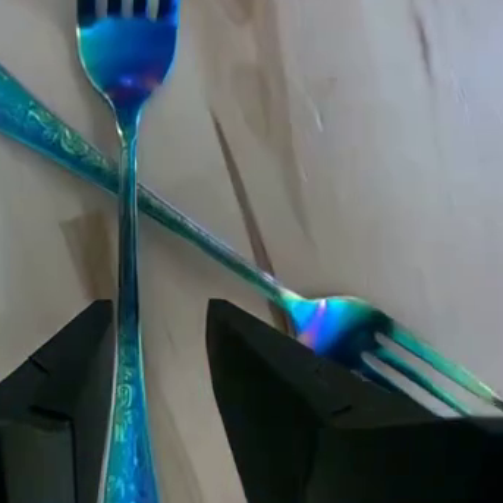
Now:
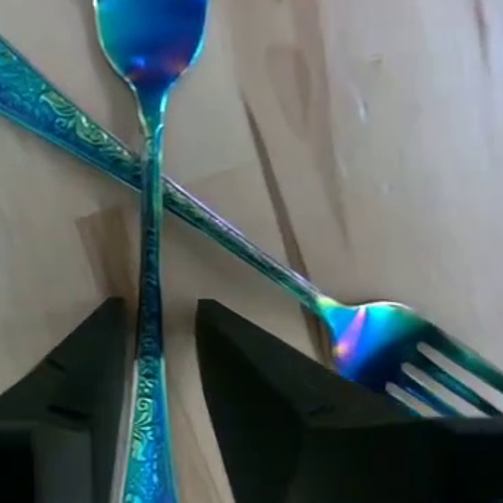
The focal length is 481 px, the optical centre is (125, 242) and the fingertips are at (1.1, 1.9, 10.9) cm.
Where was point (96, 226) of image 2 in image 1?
[79, 229]
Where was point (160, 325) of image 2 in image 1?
[137, 316]
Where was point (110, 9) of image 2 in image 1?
[91, 35]
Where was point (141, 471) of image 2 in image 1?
[123, 453]
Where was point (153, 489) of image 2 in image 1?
[133, 469]
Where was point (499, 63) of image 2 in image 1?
[442, 80]
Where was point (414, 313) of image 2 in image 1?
[369, 305]
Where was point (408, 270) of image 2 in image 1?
[364, 266]
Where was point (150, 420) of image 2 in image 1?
[129, 405]
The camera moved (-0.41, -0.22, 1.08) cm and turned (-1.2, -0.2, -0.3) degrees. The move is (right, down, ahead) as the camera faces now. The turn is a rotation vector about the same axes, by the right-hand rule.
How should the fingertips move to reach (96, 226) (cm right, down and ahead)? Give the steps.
Match in image 1: (79, 229)
Lens distortion: small
Without the rotation = (79, 229) rotated by (1.2, 0.2, 0.3) degrees = (81, 219)
Disparity in x = 81 − 96 = -15 px
Pixels from centre = 81 − 125 = -44 px
Depth = (focal length × move right − pixels from centre × move ahead) ÷ disparity = (481 × (-0.41) − (-44) × 1.08) ÷ (-15) = (-197.21 − (-47.52)) ÷ (-15) = -149.69 ÷ (-15) = 10.0 cm
Right of the camera = (x − centre x) × depth ÷ focal length = (96 − 125) × 10.0 ÷ 481 = -0.6 cm
Down from the camera = (y − centre y) × depth ÷ focal length = (226 − 242) × 10.0 ÷ 481 = -0.3 cm
Offset = (right, down, depth) − fingertips = (-0.6, -0.3, 10.0) − (1.1, 1.9, 10.9) = (-1.7, -2.2, -0.9) cm
Between the fingers? no
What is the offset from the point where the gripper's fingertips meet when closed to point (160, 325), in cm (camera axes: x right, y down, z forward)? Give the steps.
Match in image 1: (137, 316)
Lens distortion: small
Without the rotation = (137, 316) rotated by (1.2, 0.2, 0.3) degrees = (138, 306)
Disparity in x = 138 − 160 = -22 px
Pixels from centre = 138 − 125 = 13 px
Depth = (focal length × move right − pixels from centre × move ahead) ÷ disparity = (481 × (-0.41) − 13 × 1.08) ÷ (-22) = (-197.21 − 14.04) ÷ (-22) = -211.25 ÷ (-22) = 9.6 cm
Right of the camera = (x − centre x) × depth ÷ focal length = (160 − 125) × 9.6 ÷ 481 = 0.7 cm
Down from the camera = (y − centre y) × depth ÷ focal length = (325 − 242) × 9.6 ÷ 481 = 1.7 cm
Offset = (right, down, depth) − fingertips = (0.7, 1.7, 9.6) − (1.1, 1.9, 10.9) = (-0.4, -0.2, -1.3) cm
Between the fingers? yes
